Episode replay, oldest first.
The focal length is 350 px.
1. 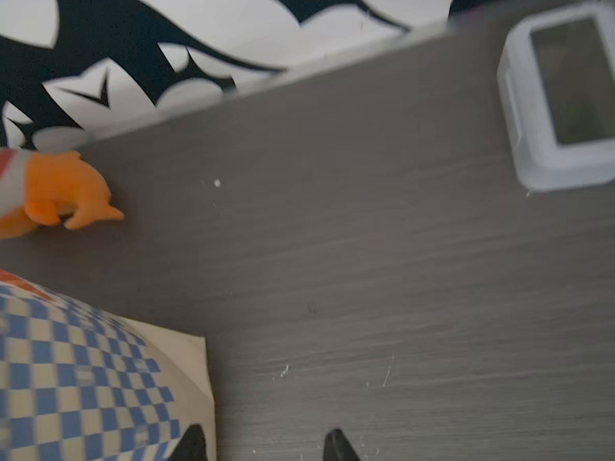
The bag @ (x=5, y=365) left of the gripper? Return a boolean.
True
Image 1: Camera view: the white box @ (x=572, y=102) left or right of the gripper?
Right.
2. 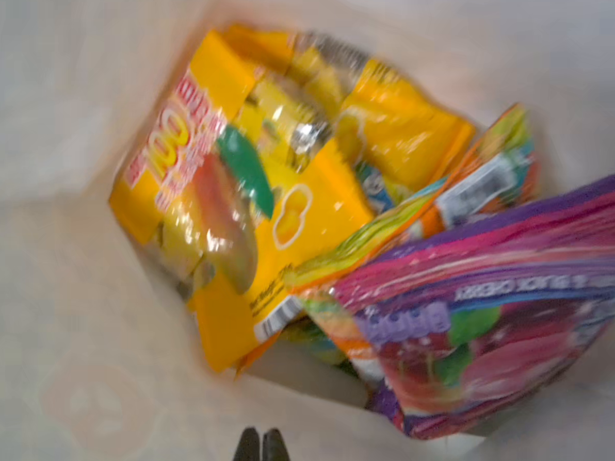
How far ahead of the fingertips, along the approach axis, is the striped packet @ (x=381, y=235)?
7.4 cm.
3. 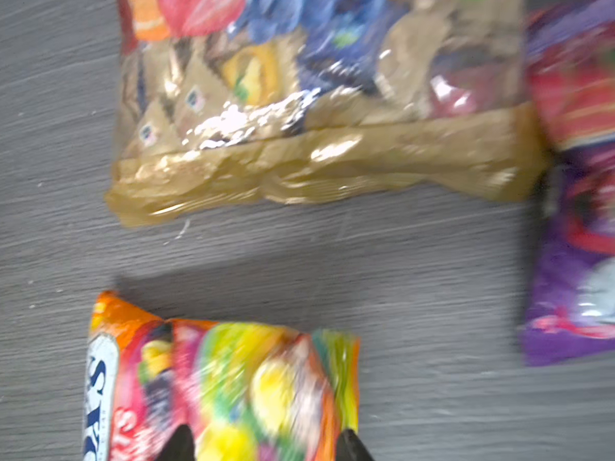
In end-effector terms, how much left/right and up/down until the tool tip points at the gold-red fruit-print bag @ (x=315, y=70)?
Right: 1.8 cm; up: 8.5 cm.
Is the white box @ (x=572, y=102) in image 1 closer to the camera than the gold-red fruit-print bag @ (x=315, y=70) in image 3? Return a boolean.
False
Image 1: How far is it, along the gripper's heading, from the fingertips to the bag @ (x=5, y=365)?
4.6 cm.
